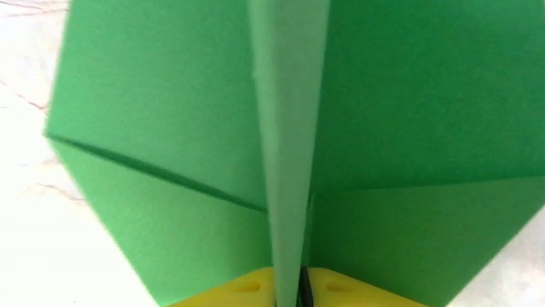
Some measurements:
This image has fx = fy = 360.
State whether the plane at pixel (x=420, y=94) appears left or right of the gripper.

right

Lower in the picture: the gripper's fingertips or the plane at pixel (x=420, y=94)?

the gripper's fingertips

